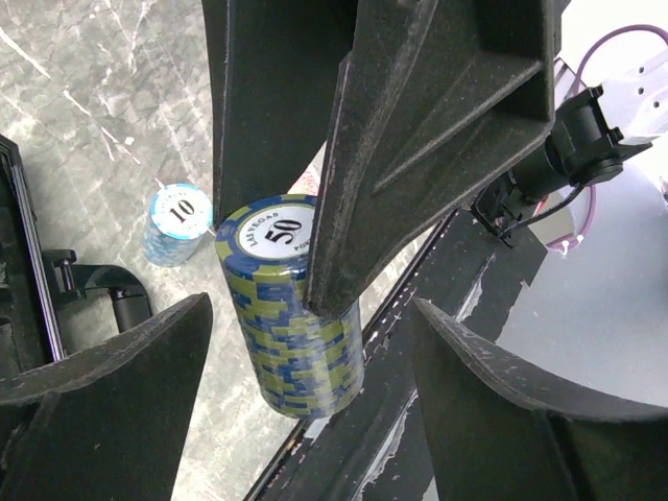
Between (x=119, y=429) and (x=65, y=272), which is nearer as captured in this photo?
(x=119, y=429)

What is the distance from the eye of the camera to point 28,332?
10.11 inches

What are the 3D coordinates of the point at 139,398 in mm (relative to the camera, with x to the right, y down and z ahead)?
(-40, 31, 92)

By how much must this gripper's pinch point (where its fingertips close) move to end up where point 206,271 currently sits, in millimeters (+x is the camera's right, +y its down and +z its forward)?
(-94, -1, 211)

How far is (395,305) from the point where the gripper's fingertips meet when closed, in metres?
0.292

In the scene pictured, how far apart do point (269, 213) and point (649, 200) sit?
774 mm

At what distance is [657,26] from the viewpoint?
62.4 centimetres

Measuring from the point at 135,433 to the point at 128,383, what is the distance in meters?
0.012

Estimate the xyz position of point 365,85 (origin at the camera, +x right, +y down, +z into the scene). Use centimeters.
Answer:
(0.6, -3.2, 8.8)

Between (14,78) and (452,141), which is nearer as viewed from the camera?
(452,141)

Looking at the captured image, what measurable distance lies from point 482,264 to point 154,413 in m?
0.445

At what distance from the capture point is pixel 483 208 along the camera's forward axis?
1.693 ft

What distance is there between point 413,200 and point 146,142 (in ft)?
1.047

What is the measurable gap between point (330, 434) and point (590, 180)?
361 mm

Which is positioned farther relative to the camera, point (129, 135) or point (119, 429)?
point (129, 135)

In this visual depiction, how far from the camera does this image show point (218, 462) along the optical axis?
1.053 feet

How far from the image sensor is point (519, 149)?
11.8 centimetres

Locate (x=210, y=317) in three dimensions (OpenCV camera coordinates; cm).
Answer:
(-4.1, 2.2, 15.0)

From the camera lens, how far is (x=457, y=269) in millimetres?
479

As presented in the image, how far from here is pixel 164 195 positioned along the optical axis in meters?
0.296

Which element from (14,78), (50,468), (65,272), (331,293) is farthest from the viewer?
(14,78)

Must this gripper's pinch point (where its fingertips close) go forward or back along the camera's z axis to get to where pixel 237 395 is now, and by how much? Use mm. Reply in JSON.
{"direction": "forward", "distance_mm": 193}

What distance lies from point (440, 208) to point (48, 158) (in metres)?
0.328

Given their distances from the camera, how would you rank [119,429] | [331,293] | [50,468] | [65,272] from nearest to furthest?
[50,468] < [119,429] < [331,293] < [65,272]

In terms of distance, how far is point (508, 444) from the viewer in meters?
0.069

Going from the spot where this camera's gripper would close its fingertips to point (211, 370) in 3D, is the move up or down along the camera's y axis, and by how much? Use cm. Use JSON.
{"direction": "down", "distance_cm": 7.2}

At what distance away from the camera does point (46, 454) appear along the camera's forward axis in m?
0.061
